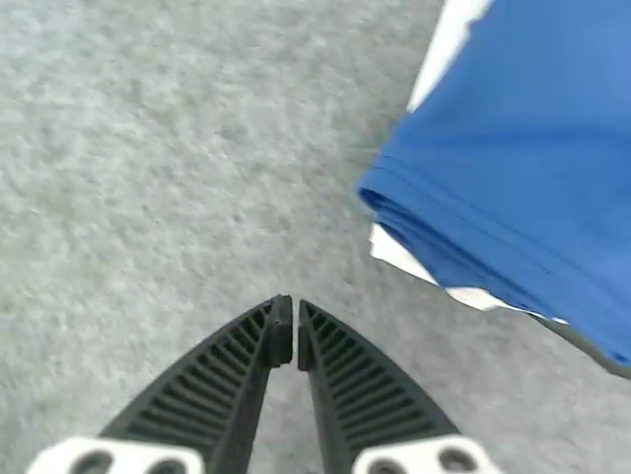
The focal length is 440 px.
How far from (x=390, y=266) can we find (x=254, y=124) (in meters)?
0.116

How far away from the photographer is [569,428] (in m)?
0.266

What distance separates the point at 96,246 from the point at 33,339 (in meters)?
0.065

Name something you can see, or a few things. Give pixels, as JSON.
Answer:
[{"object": "folded blue shirt", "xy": [512, 149]}]

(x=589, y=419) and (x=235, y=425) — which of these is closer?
(x=235, y=425)

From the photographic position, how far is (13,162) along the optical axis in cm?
25.9

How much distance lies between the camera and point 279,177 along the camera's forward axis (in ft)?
0.863

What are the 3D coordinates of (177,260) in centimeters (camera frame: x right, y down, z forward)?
(-8.7, 1.3, 26.1)

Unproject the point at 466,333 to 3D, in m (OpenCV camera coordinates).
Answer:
(0.084, 0.057, 0.265)

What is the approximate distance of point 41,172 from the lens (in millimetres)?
260

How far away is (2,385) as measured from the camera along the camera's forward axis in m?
0.258

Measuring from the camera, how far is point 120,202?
26.1 centimetres

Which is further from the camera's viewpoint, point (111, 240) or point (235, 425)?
point (111, 240)

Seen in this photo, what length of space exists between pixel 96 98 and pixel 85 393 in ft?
0.564

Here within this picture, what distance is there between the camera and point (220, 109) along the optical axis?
262mm

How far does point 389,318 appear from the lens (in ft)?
0.866

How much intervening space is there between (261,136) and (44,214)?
134mm
